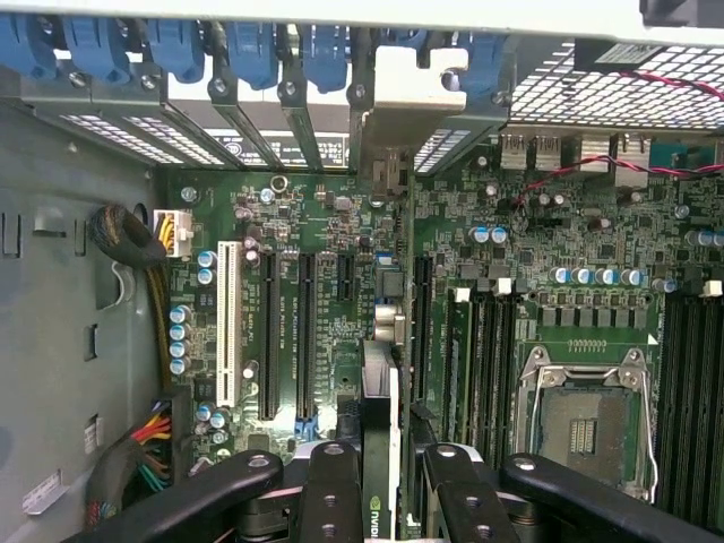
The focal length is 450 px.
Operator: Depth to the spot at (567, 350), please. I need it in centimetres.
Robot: That's 24.8 centimetres.
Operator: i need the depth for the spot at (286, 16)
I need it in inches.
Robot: 3.5 inches.
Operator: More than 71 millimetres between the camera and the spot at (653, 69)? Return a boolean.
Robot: True
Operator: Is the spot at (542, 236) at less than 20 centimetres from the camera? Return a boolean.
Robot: False
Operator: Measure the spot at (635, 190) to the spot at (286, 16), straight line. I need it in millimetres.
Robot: About 227 millimetres, straight-line.
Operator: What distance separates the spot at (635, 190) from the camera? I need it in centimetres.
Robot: Approximately 24.3 centimetres.
